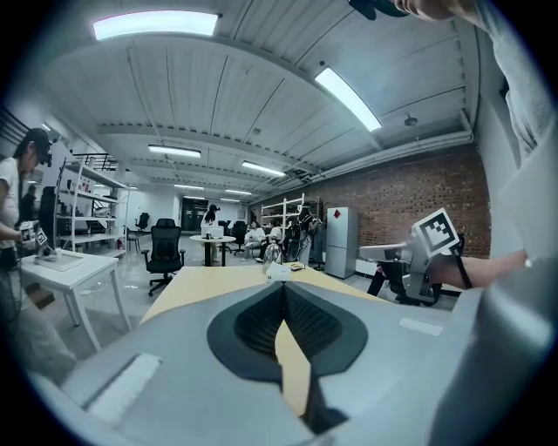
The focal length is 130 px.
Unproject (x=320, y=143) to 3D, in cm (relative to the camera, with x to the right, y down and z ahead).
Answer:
(81.1, -162.5, 247.6)

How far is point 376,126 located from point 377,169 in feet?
4.345

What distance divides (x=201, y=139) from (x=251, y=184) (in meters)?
3.095

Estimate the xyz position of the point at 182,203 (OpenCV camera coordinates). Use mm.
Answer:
(-4109, -715, 4707)

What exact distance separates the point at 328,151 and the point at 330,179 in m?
0.950

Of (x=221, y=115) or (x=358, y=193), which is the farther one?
(x=358, y=193)

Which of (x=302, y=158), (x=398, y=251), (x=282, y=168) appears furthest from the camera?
(x=282, y=168)

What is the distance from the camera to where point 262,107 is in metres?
1.624

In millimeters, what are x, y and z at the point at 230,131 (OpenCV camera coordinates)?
(-980, -1724, 2157)

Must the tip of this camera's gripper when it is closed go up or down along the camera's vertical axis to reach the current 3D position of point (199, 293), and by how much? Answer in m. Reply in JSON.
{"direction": "down", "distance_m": 0.297}

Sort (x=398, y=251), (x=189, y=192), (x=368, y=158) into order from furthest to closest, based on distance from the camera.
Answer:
(x=189, y=192), (x=368, y=158), (x=398, y=251)

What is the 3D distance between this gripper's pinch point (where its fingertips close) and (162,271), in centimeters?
209.5

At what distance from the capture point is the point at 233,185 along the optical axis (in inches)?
203.01

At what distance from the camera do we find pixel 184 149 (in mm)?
2103

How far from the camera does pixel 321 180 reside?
12.481 ft

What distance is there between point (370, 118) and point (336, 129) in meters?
0.836

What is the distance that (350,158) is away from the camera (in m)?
2.911

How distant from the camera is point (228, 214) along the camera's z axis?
217.48 inches

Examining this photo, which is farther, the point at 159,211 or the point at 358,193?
the point at 159,211

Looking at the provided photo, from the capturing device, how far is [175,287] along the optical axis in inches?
20.29

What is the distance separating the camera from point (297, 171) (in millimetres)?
3944

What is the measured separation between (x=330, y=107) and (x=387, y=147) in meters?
1.689

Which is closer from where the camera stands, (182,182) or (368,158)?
(368,158)

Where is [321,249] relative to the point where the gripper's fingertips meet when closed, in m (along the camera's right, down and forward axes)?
(1.019, 0.701, 3.186)

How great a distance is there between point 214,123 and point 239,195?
367.7cm

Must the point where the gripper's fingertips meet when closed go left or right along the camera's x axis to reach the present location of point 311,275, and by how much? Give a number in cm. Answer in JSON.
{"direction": "right", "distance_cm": 20.7}

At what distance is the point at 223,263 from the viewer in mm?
2669
